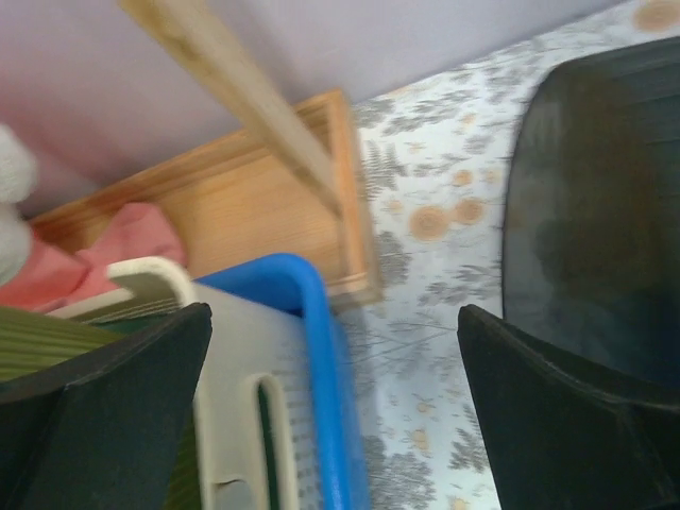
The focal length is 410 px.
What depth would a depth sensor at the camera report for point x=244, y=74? approx. 277 millimeters
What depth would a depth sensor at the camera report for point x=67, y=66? approx. 415 millimeters
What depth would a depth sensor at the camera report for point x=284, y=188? approx. 503 millimeters
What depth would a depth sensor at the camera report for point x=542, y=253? approx. 352 millimeters
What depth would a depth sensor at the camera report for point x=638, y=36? approx. 392 millimeters
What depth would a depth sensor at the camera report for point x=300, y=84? approx. 469 millimeters
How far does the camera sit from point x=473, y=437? approx. 344 millimeters
